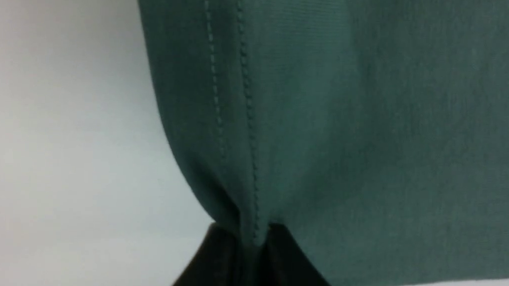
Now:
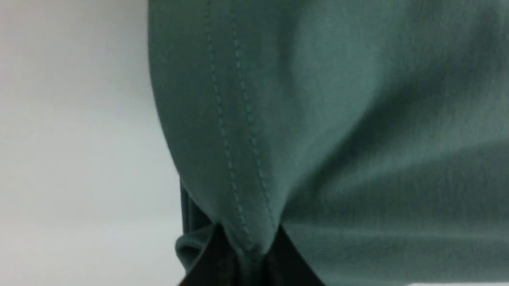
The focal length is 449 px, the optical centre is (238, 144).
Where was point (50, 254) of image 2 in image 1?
out of view
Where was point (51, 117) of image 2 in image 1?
out of view
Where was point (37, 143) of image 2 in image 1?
out of view
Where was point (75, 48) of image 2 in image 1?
out of view
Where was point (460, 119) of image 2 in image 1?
out of view
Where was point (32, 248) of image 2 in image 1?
out of view
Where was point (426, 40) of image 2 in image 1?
out of view
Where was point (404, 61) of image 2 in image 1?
out of view
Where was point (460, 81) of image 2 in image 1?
out of view
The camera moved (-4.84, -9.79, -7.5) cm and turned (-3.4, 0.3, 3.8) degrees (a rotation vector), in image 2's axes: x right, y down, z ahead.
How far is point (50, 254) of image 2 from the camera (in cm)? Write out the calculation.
Match in image 1: out of view, so can't triangulate
Depth ≈ 19.9 cm
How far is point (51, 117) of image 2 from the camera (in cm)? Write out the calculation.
Match in image 1: out of view, so can't triangulate
Depth ≈ 16.4 cm
